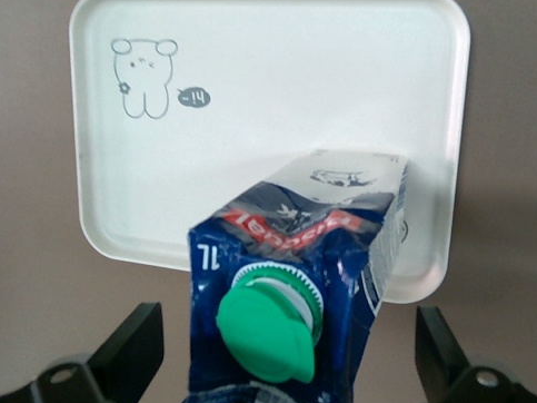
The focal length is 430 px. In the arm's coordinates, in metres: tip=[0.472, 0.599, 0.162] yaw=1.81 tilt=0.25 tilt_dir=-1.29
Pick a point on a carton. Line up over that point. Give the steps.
Carton: at (296, 281)
Going straight down, the gripper lands at: (293, 316)
Gap right in the image: about 0.008 m
Gap up in the image: about 0.025 m
Image right, in the arm's axes = (cos(yaw), sin(yaw)) = (cos(1.81), sin(1.81)) = (-0.237, 0.972)
Image up, in the arm's axes = (-sin(yaw), cos(yaw)) = (-0.972, -0.237)
Move = gap right * image right + gap up * image up = 0.008 * (-0.237, 0.972) + 0.025 * (-0.972, -0.237) = (-0.026, 0.002) m
New position = tip + move = (0.472, 0.599) + (-0.026, 0.002) = (0.446, 0.601) m
Distance to move = sqrt((-0.026)^2 + 0.002^2) = 0.026 m
Lined up before moving (within 0.02 m)? 0.026 >= 0.02, so no
